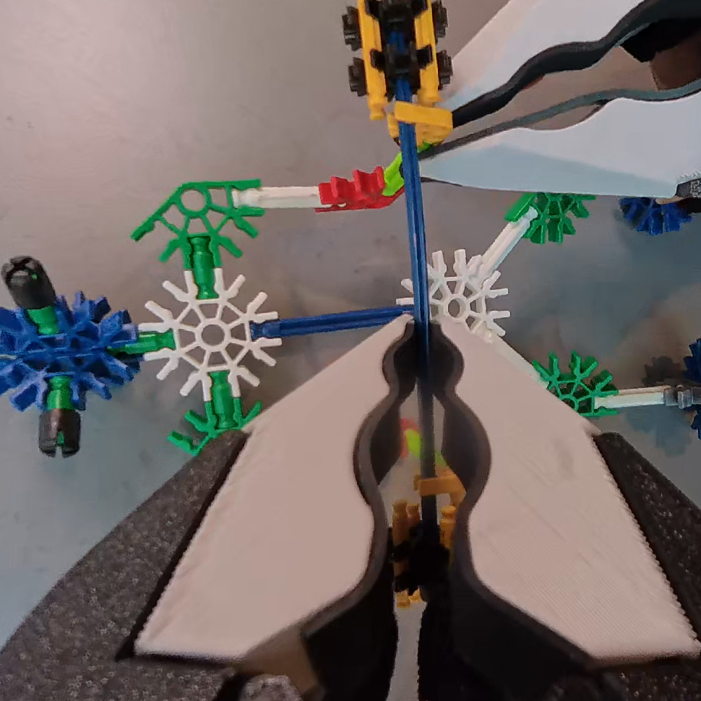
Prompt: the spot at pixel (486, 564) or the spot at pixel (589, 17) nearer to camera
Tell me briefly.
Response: Closer: the spot at pixel (486, 564)

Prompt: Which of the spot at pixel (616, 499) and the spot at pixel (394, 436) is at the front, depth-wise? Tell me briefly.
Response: The closer one is the spot at pixel (616, 499).

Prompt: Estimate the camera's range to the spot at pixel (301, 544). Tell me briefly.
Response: That's 7.7cm.

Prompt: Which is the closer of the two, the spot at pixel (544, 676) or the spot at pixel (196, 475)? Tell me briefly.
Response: The spot at pixel (544, 676) is closest.

